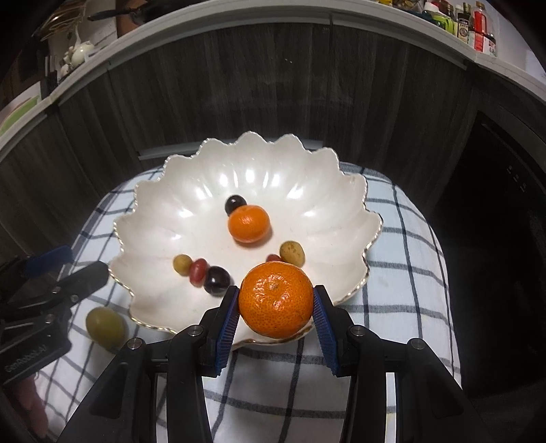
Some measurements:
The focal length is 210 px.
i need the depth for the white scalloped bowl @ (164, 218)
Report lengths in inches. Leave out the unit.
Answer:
9.9
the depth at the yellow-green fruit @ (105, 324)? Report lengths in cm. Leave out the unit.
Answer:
14.9
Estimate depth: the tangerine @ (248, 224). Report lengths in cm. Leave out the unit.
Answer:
21.9
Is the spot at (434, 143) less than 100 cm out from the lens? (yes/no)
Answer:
Yes
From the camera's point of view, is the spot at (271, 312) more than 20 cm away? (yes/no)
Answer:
No
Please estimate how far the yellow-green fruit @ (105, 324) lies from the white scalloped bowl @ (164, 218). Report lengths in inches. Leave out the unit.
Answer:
6.1
